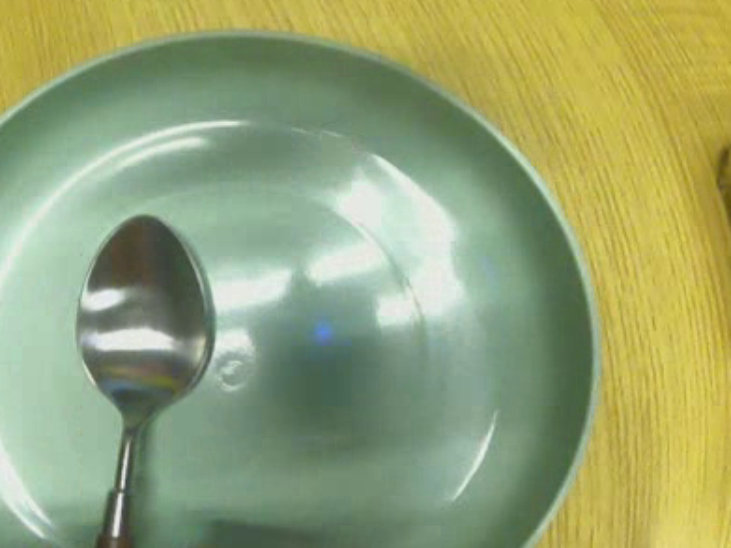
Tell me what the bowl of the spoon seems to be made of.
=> Shiny, silvery metal
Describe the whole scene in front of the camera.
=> A shiny, pale green plate sits on a yellowish wood-grain surface, with a metal spoon resting on its left side. The plate holds no food and shows bright reflections of light. Part of a dark object is just visible at the right edge of the view.
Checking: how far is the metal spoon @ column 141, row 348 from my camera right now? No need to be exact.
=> 160 mm
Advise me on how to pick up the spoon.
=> Grip it by the handle and lift it gently so it doesn't scrape the plate.
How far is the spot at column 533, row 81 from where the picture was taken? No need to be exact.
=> 210 mm
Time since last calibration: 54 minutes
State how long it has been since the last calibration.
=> It has been 54 minutes since the last calibration.
